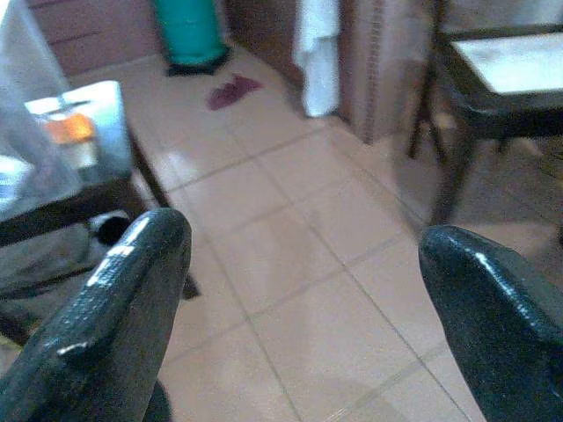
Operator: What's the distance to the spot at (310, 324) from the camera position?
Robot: around 82.4 centimetres
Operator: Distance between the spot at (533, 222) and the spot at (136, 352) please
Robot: around 111.7 centimetres
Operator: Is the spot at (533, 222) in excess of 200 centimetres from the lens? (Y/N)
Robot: N
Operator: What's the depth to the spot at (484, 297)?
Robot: around 7.2 centimetres
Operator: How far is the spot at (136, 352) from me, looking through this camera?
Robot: around 6.7 centimetres
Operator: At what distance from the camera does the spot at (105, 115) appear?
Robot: around 72.4 centimetres
